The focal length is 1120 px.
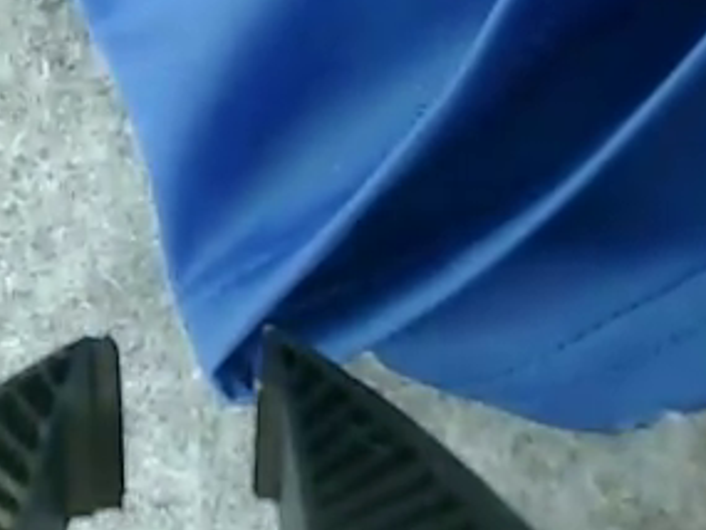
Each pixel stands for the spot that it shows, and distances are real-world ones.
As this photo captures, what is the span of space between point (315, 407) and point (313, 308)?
2.7cm

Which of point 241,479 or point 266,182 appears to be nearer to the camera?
point 266,182

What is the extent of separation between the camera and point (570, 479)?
0.585 ft

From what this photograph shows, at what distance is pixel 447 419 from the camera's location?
177 mm

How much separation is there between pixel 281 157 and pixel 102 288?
45 millimetres

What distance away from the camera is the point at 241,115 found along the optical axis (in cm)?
14.4

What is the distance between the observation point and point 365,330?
5.70 inches

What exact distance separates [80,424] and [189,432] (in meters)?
0.060

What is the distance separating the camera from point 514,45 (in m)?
0.139

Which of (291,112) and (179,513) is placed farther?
(179,513)

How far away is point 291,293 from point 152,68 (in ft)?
0.114

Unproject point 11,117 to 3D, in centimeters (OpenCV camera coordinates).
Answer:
(-5.4, -2.3, 17.1)

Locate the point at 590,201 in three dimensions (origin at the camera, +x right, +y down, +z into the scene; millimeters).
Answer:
(29, -8, 146)

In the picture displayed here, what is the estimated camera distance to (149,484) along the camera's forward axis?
17.8cm

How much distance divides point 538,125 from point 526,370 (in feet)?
0.104

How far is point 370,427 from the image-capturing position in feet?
0.386

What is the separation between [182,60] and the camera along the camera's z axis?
0.143 metres

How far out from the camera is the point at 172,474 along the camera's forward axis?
178 millimetres

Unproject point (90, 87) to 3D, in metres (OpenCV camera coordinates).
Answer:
(-0.041, -0.028, 0.170)

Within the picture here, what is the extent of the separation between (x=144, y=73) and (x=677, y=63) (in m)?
0.067

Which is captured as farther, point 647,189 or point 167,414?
point 167,414
